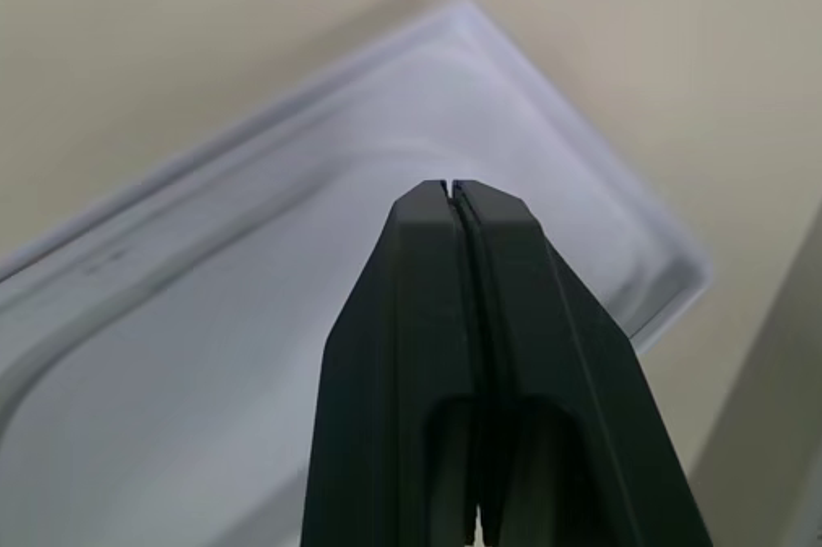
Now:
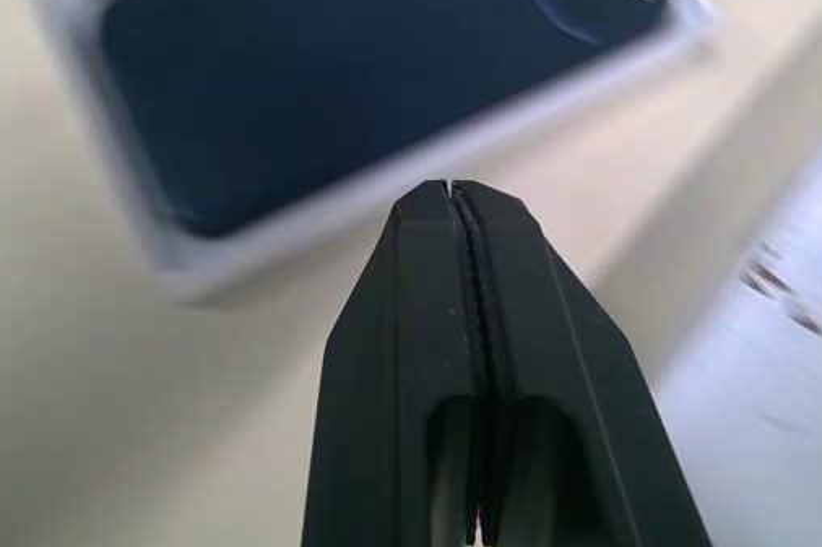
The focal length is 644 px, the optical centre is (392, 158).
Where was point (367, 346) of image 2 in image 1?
on the gripper
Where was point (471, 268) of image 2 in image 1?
on the gripper
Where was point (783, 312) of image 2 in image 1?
out of view
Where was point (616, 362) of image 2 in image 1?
on the gripper
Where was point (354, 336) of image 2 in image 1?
on the gripper
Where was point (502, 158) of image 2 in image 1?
hidden
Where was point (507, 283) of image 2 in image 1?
on the gripper
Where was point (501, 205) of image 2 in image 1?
on the gripper
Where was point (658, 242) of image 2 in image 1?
out of view
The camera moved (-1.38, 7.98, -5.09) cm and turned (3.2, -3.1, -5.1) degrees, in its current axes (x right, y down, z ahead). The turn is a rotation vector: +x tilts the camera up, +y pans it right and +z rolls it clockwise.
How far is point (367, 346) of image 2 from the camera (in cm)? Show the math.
In image 1: it moves with the camera, so can't triangulate
Estimated depth ≈ 6.5 cm
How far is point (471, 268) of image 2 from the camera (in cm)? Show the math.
In image 1: it moves with the camera, so can't triangulate
Estimated depth ≈ 7.2 cm
